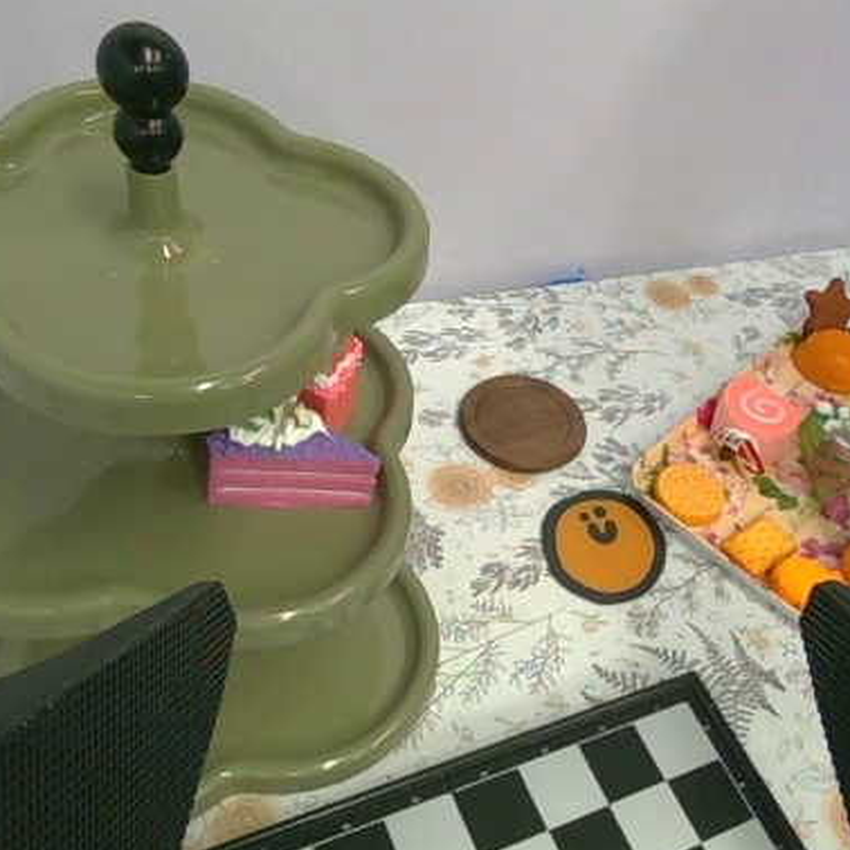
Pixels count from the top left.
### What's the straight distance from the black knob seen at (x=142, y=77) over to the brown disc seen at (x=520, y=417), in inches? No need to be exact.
It comes to 16 in.

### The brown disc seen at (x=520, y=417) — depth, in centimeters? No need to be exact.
Looks like 68 cm.

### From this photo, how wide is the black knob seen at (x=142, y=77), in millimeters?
I'd put it at 22 mm.

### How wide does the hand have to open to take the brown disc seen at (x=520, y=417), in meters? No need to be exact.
My estimate is 0.09 m.

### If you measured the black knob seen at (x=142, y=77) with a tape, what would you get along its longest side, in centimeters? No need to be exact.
Estimated 5 cm.

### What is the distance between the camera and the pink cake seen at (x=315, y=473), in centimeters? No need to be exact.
Estimated at 42 cm.

